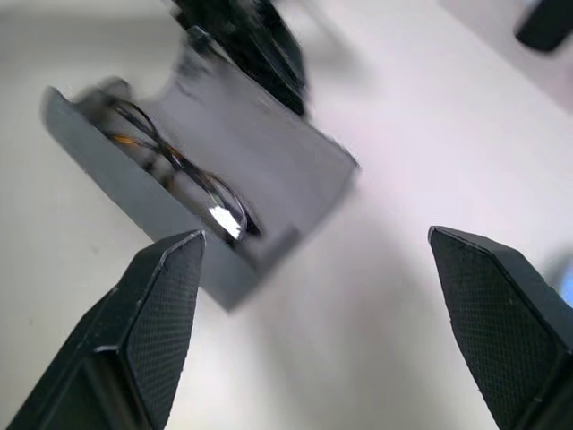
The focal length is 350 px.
Out of the point at (x=538, y=296) and the point at (x=246, y=209), which one is the farther away?
point at (x=246, y=209)
Quick one: the point at (x=463, y=288) or the point at (x=170, y=140), which is farther out from the camera?
point at (x=170, y=140)
Is the point at (x=514, y=366) out past 4 inches from the camera?
Nope.
I need the actual distance from the point at (x=538, y=296) to the point at (x=514, y=366), not the on-screen one. Measure in inches.
0.6
